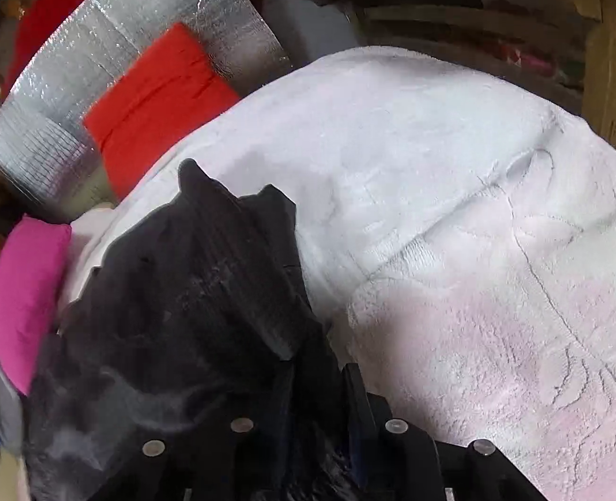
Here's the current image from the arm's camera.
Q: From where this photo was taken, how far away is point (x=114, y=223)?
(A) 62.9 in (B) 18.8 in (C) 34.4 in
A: (B) 18.8 in
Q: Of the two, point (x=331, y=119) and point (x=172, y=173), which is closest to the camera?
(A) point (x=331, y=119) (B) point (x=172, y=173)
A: (A) point (x=331, y=119)
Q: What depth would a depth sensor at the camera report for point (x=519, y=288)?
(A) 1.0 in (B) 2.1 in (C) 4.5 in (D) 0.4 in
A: (C) 4.5 in
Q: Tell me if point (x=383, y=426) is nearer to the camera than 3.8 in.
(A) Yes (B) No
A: (A) Yes
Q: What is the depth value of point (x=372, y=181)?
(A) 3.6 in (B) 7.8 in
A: (B) 7.8 in
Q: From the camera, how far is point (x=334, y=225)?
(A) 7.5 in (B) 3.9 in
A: (A) 7.5 in
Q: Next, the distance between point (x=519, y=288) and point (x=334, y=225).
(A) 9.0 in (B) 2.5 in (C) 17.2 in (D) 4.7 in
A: (D) 4.7 in
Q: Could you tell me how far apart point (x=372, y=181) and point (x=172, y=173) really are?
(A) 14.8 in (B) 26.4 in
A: (A) 14.8 in
